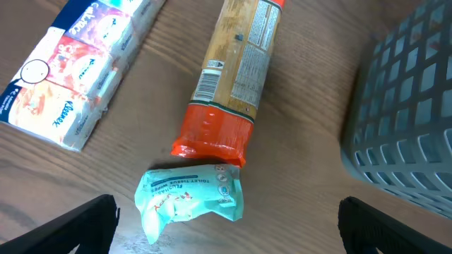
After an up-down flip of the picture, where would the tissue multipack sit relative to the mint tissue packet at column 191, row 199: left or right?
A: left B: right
A

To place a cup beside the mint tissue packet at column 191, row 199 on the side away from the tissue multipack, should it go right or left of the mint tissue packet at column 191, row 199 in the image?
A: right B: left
A

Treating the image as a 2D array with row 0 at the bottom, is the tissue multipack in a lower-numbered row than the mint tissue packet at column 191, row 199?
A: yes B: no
B

